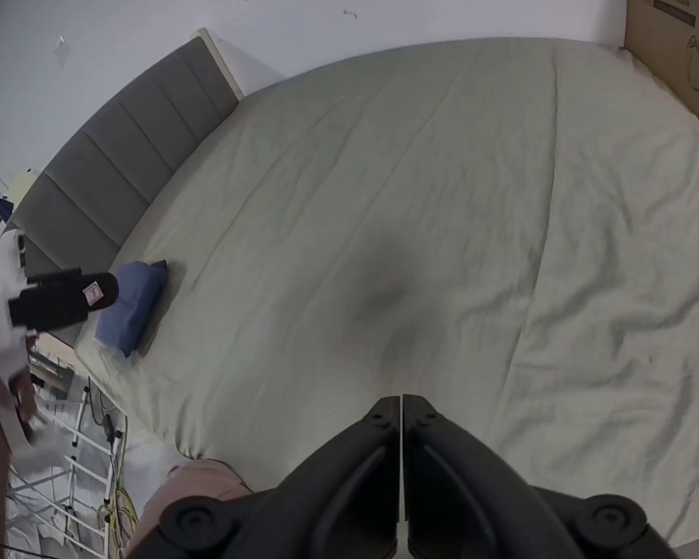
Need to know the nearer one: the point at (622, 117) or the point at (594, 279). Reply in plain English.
It looks like the point at (594, 279) is nearer.
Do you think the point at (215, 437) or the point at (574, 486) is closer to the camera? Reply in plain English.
The point at (574, 486) is closest.
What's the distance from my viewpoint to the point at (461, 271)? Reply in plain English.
Approximately 28.7 cm.
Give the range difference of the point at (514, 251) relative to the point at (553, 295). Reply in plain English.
Depth difference is 4.0 cm.
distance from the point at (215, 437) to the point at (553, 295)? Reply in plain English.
It's about 39.3 cm.
